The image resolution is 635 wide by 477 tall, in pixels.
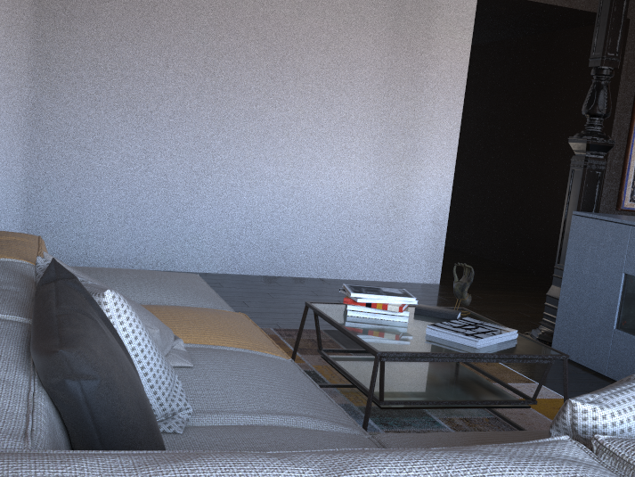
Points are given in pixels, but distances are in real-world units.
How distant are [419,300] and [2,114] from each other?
3.27m

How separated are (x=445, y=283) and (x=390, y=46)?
2.05 metres

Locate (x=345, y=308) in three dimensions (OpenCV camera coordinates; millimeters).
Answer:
(114, 289, 3280)

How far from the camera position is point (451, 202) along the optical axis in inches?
383

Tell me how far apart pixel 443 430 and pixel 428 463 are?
7.01 feet

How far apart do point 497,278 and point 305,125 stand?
2528mm

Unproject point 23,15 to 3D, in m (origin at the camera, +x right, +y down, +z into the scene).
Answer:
(-2.02, -1.53, 5.42)

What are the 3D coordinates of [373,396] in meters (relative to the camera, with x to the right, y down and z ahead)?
(0.20, 0.55, 2.74)

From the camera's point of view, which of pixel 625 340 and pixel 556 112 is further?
pixel 556 112

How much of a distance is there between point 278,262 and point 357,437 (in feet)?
14.4

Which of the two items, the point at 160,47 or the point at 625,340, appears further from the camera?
the point at 160,47

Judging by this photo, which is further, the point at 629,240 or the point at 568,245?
the point at 568,245

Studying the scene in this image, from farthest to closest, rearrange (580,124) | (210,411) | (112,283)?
1. (580,124)
2. (112,283)
3. (210,411)

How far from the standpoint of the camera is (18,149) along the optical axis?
5.52 m

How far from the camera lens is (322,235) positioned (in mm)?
6367

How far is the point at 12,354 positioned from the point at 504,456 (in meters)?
0.87

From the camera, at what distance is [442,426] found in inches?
124

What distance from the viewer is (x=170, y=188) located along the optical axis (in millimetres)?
5913

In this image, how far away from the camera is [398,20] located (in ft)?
20.7

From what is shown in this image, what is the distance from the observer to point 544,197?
798cm

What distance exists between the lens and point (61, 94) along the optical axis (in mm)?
5567

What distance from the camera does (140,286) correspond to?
333 cm

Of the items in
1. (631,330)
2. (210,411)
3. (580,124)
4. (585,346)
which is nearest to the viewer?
(210,411)
